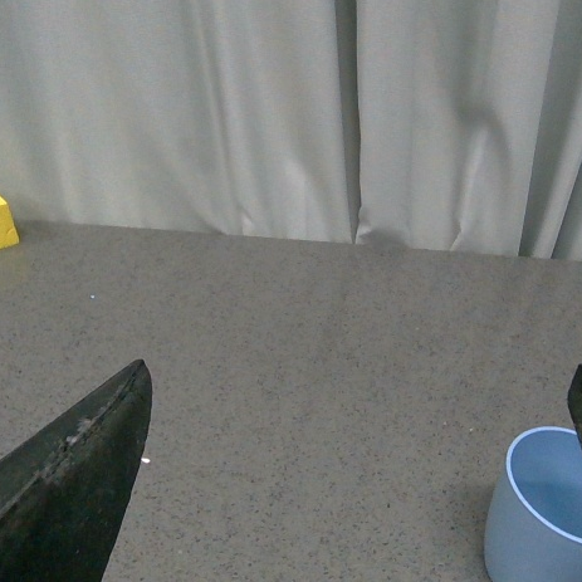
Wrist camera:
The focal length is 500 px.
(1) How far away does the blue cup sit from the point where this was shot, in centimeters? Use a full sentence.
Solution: Looking through the camera, the blue cup is about 25.8 cm away.
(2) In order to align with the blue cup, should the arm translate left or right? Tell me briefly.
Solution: The blue cup is positioned to the gripper's right.
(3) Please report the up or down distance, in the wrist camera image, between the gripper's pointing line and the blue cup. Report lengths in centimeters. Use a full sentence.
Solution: Viewed through the wrist-mounted camera, the blue cup is displaced vertically from the gripper's boresight by 17.0 cm down.
